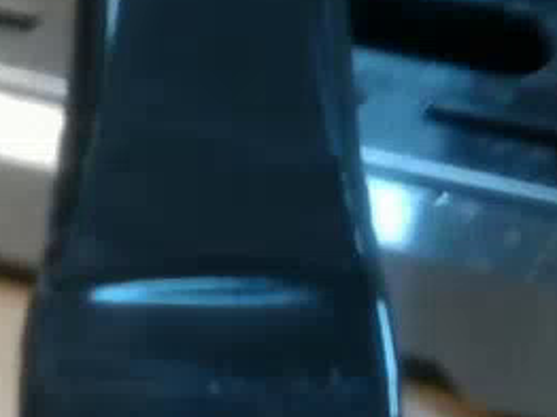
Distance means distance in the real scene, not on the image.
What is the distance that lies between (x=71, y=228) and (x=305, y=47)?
0.026 meters

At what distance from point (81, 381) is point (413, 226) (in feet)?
0.486

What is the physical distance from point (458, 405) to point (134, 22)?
0.599 feet

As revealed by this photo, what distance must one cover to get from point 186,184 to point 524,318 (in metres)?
0.148

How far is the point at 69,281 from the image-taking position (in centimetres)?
9.6

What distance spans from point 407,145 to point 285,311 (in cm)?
14.6

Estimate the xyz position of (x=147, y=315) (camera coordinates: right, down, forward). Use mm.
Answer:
(-10, 8, 95)

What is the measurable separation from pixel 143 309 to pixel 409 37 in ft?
0.582

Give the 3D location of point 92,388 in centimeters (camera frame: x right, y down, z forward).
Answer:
(-1.3, 1.3, 9.2)

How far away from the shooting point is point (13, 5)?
249mm

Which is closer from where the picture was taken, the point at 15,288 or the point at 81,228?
the point at 81,228

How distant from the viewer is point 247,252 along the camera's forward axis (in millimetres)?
99

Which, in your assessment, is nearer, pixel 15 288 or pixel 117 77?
pixel 117 77

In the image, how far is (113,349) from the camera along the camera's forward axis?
0.093 meters

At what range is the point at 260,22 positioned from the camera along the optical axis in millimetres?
110

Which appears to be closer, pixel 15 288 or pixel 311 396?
pixel 311 396

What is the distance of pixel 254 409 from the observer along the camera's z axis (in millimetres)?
92

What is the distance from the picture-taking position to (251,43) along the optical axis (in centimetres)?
10.9

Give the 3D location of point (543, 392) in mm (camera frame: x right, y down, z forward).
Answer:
(51, 35, 252)

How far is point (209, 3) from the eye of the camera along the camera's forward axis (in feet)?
0.361

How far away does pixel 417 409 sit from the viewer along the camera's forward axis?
272 millimetres
